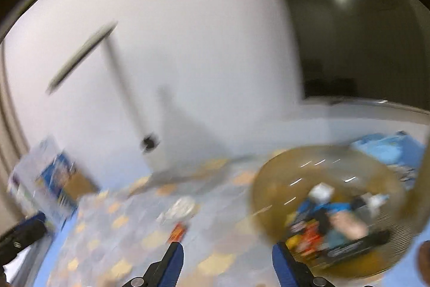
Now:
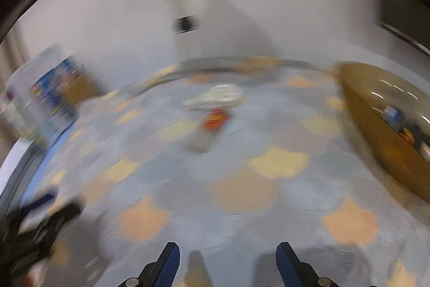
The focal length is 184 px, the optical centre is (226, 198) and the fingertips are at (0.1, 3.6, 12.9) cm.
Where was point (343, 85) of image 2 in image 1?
[253, 196]
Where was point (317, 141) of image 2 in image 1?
[245, 241]
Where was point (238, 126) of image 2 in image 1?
[192, 237]
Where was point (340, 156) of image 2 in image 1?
[261, 251]
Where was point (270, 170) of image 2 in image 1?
[210, 269]
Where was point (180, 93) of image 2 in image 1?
[154, 204]
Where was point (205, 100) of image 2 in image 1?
[170, 216]
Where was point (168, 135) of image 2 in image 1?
[148, 245]
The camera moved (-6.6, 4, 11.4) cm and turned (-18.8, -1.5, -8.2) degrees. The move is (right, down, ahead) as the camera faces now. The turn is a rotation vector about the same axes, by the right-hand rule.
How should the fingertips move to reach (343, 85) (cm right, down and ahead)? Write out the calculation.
Same point in image 1: (253, 196)
Lens distortion: too large to triangulate
Estimated depth ~ 11.8 cm
Right of the camera ~ 10.6 cm
Down from the camera ~ -10.2 cm
Offset = (right, down, depth) - fingertips = (10.6, -10.2, 11.8) - (0.1, 3.6, 12.9) = (10.5, -13.8, -1.1) cm
Between the fingers? no
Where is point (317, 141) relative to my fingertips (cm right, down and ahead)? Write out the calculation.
Same point in image 1: (245, 241)
Lens distortion: too large to triangulate
Estimated depth ~ 17.6 cm
Right of the camera ~ 10.0 cm
Down from the camera ~ -6.1 cm
Offset = (right, down, depth) - fingertips = (10.0, -6.1, 17.6) - (0.1, 3.6, 12.9) = (9.9, -9.7, 4.7) cm
Between the fingers? no
